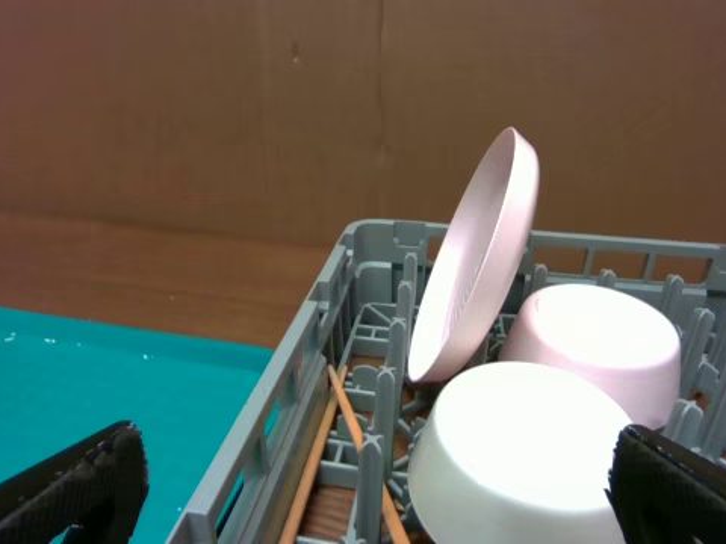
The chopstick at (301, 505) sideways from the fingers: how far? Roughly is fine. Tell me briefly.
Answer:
4 cm to the left.
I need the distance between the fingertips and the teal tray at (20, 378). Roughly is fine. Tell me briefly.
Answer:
42 cm in a straight line.
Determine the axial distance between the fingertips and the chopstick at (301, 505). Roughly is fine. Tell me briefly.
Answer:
Approx. 12 cm.
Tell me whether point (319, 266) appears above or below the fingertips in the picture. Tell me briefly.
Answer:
Point (319, 266) appears above the fingertips in the picture.
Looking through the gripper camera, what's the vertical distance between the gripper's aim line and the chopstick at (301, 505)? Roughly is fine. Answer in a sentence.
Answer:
Shift 16 cm down to line up.
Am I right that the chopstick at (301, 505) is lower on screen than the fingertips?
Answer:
Yes.
